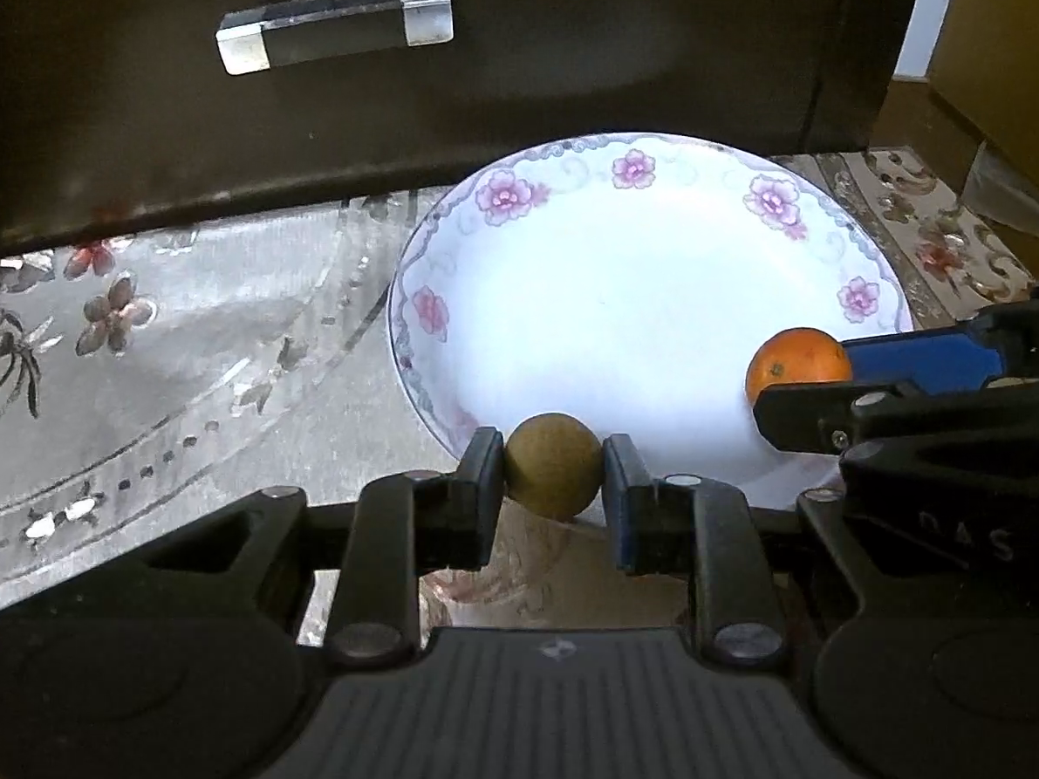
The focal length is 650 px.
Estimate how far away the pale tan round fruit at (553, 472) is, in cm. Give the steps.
Real size ≈ 2.4 cm
Endpoints: (553, 413), (553, 519)
Apparent size = 519 - 413 = 106 px
Distance from the camera = focal length * real size / apparent size = 650 * 2.4 / 106 = 14.7 cm
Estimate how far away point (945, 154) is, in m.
0.77
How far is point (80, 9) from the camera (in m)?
0.19
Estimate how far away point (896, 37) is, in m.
0.28
